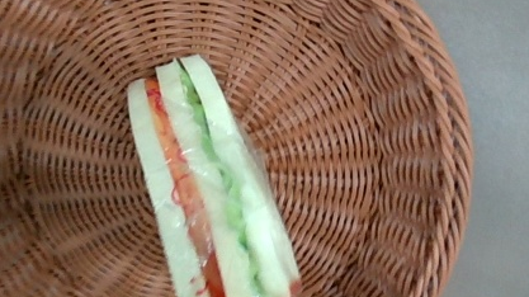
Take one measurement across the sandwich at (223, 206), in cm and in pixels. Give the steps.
Physical size: about 5.1 cm
Edge pixels: (157, 225), (271, 194)
Apparent size = sqrt((271 - 157)^2 + (225 - 194)^2) = 118 px
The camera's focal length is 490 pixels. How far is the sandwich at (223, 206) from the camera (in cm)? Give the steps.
Depth = focal length * physical size / apparent size = 490 * 5.1 / 118 = 21.2 cm
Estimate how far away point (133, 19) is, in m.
0.280
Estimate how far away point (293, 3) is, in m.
0.273
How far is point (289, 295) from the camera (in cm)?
19.4
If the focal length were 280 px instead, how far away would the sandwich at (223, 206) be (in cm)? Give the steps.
Depth = focal length * physical size / apparent size = 280 * 5.1 / 118 = 12.1 cm
